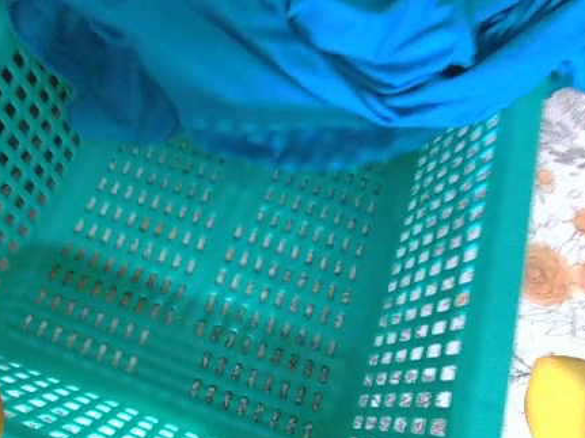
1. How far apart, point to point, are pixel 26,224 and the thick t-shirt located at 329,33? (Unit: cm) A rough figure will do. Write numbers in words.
nineteen centimetres
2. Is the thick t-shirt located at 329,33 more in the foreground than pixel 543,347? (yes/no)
yes
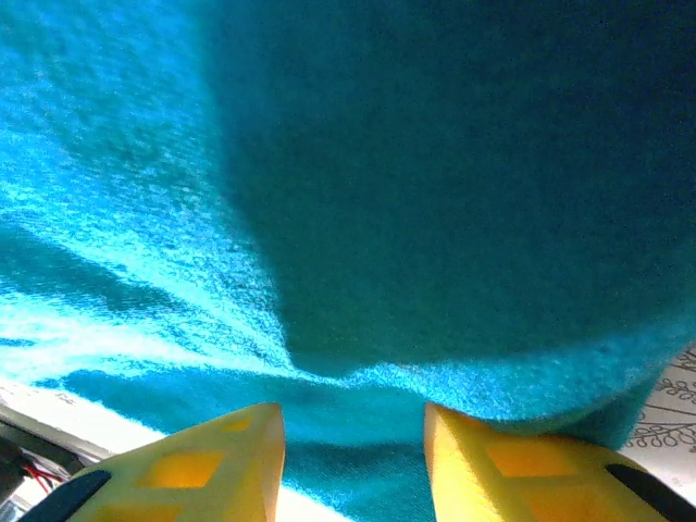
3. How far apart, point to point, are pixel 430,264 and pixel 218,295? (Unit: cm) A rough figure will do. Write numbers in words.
five centimetres
